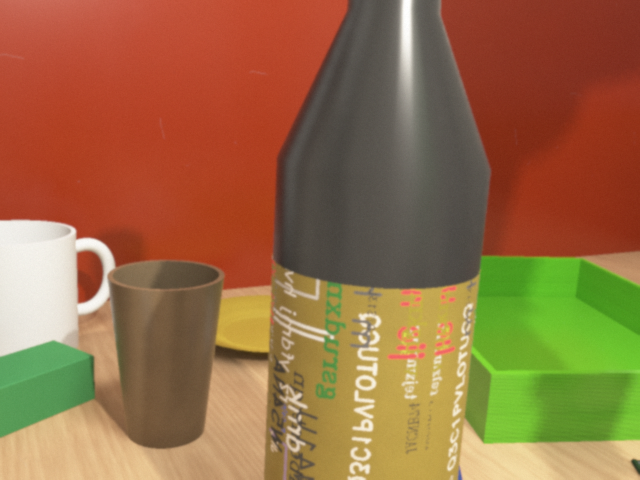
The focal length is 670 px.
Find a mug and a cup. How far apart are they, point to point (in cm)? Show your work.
Mug: pixel (43, 284), depth ≈ 48.8 cm
Cup: pixel (165, 347), depth ≈ 37.3 cm
Gap in the image plane ≈ 11.9 cm
Depth gap = 48.8 − 37.3 = 11.5 cm
Straight-line distance = √(gap in the image plane² + depth gap²) = √(11.9² + 11.5²) = 16.5 cm
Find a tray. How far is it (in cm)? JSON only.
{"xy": [554, 335], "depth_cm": 61.6}
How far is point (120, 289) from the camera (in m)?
0.369
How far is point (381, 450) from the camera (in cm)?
22.3
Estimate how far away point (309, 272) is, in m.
0.218
